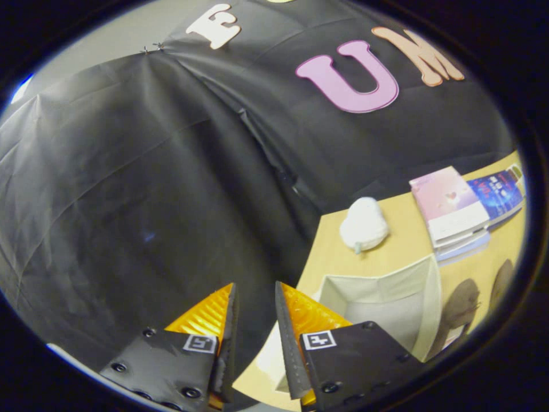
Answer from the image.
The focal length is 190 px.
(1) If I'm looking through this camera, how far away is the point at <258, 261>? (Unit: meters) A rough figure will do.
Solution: around 0.58m
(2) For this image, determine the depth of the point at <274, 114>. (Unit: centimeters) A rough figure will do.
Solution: around 67cm
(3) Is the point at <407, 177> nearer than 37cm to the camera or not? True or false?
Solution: false
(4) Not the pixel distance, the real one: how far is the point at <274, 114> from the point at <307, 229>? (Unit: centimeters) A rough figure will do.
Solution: around 58cm
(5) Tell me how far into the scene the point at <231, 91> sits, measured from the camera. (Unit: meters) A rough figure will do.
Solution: around 0.63m
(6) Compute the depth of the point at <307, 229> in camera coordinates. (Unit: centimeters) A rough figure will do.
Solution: around 84cm
